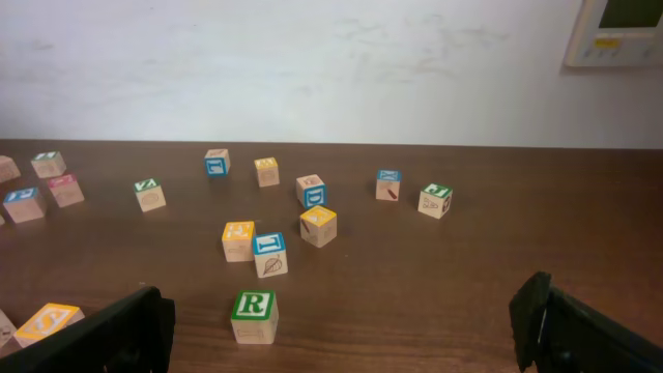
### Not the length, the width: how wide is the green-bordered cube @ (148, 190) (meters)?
around 0.031 m

